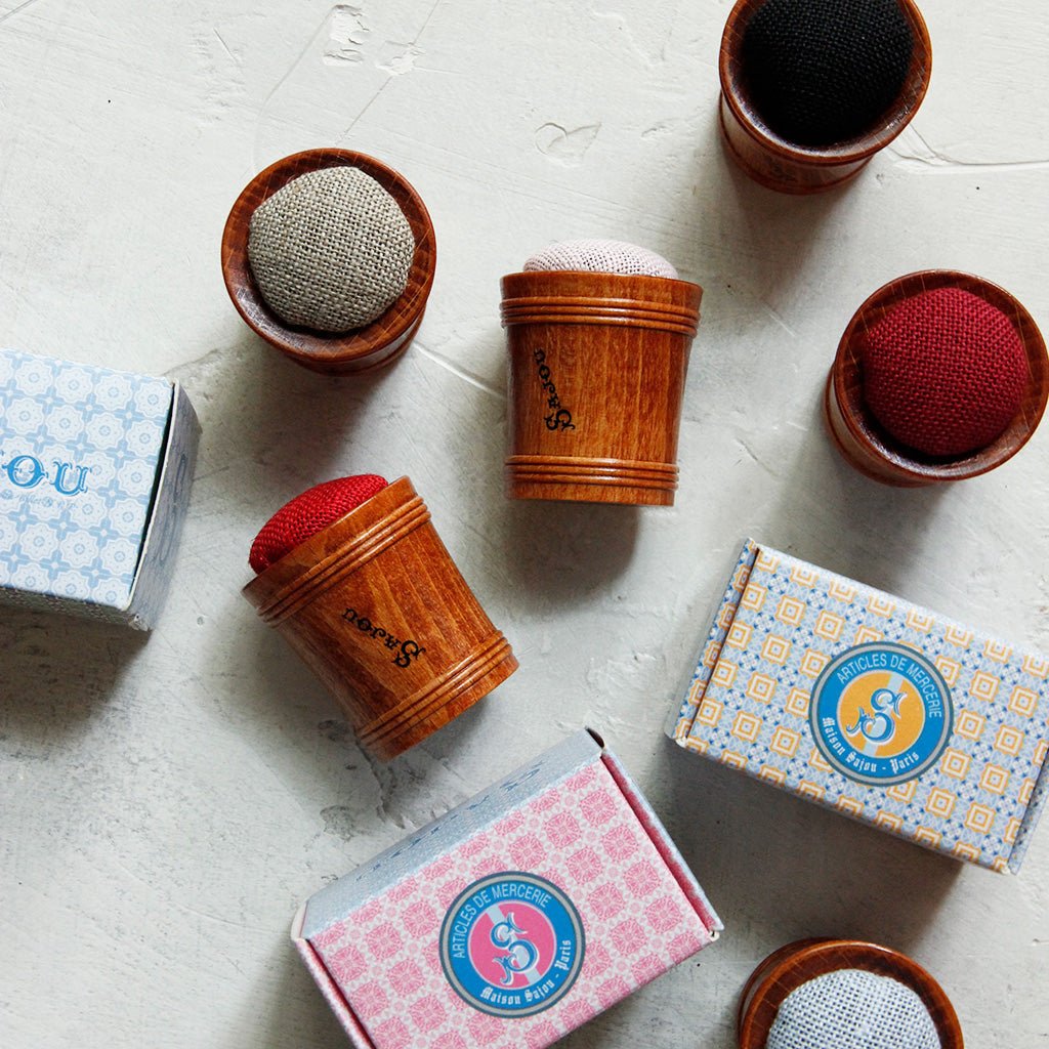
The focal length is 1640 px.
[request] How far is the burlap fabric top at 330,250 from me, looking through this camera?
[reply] 34.2 centimetres
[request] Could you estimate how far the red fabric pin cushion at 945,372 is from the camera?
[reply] 33.8 centimetres
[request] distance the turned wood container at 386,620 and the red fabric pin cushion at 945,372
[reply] 12.7 centimetres
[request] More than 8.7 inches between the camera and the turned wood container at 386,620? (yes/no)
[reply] Yes
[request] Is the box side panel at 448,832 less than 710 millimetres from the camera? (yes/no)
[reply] Yes
